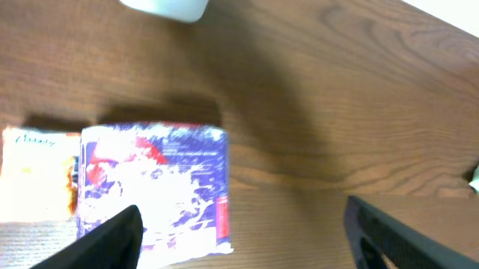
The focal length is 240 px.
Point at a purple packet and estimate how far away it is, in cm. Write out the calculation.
Location: (153, 164)
Edge pixels: (78, 198), (227, 191)
Size in the image = √((227 - 78)² + (198 - 191)²) = 149 px
True size ≈ 11.9 cm
Depth = focal length × true size / size in the image = 240 × 11.9 / 149 = 19.2 cm
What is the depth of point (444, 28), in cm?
48.3
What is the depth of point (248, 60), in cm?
30.8
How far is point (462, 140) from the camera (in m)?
0.479
